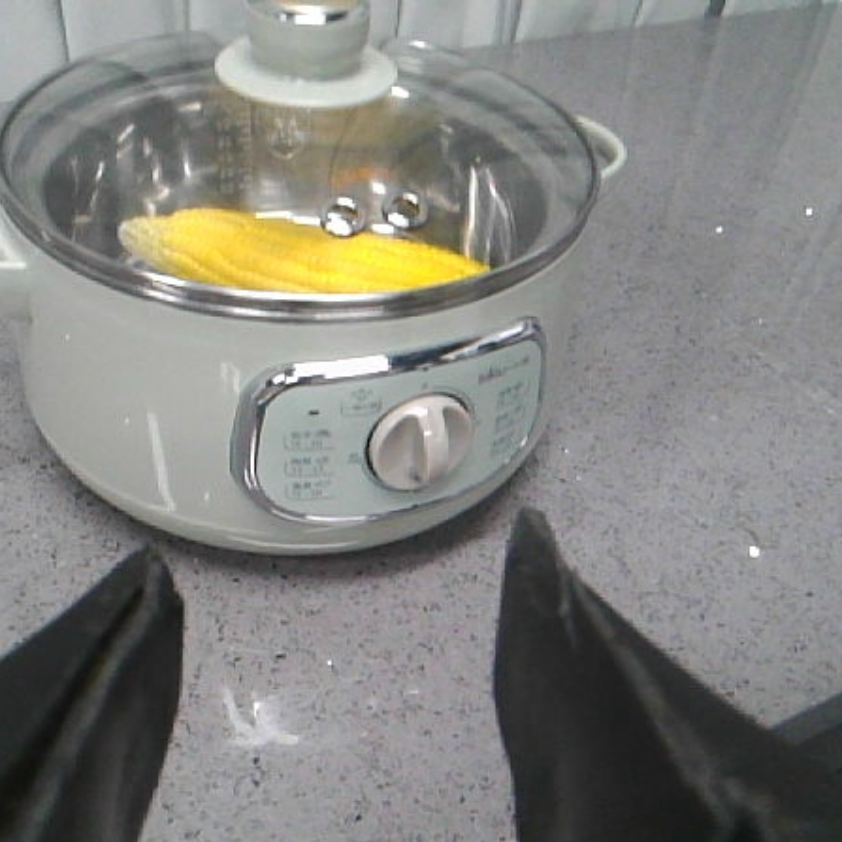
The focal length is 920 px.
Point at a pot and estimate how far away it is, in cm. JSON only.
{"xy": [247, 419], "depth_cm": 30.8}
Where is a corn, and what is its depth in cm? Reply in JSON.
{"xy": [217, 245], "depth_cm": 40.7}
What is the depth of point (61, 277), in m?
0.312
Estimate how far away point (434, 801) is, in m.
0.310
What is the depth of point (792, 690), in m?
0.351
